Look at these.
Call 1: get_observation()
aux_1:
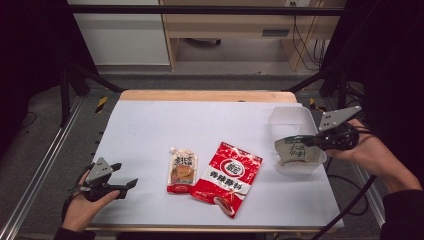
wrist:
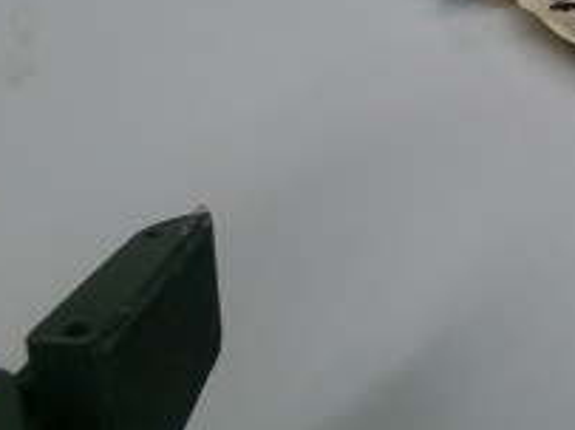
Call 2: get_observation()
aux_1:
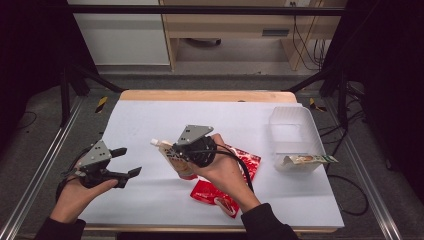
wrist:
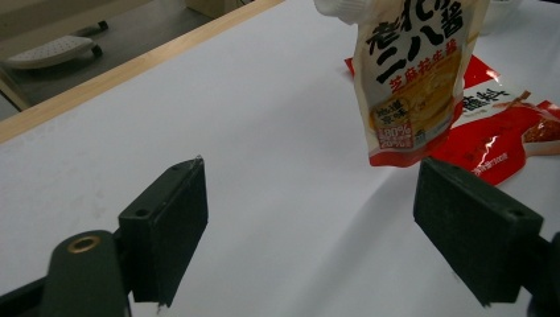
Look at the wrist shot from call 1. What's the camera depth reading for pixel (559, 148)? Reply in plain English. Somewhere near 183 mm.
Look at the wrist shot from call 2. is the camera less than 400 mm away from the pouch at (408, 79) yes
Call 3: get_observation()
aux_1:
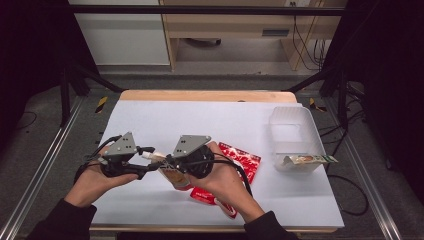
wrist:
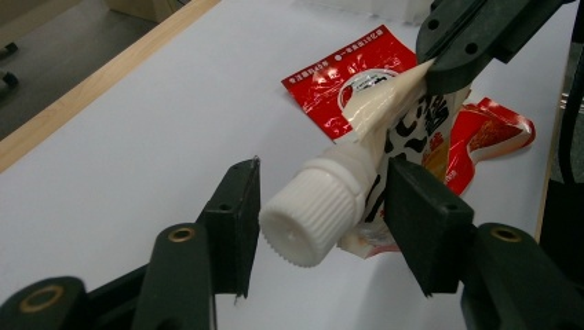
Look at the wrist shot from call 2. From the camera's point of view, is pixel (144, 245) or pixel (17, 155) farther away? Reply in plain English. My answer is pixel (17, 155).
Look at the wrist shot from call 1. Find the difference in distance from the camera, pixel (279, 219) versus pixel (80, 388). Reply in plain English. About 119 mm further away.
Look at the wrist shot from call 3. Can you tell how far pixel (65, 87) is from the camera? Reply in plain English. I'd estimate 1398 mm.
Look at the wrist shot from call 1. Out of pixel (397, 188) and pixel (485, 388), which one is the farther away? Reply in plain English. Farther: pixel (397, 188)
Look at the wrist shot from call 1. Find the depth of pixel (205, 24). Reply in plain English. 249 mm from the camera.
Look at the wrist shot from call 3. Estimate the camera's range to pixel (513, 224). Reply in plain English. Close to 245 mm.
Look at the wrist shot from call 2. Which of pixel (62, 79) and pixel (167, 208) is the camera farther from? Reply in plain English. The more distant is pixel (62, 79).
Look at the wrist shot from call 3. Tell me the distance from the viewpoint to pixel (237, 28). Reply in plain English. The camera is 452 mm from pixel (237, 28).
